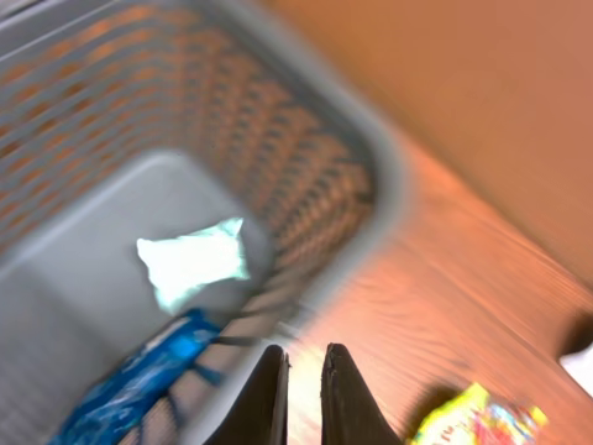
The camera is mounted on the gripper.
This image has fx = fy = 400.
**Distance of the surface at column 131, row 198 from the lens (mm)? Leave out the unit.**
491

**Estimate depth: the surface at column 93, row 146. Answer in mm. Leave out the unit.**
418

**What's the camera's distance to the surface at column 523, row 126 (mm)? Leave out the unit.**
561

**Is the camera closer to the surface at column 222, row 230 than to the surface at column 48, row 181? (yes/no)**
No.

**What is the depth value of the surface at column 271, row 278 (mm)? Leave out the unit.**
486

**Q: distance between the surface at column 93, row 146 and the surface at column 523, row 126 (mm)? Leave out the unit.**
554

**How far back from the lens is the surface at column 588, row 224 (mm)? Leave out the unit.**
597

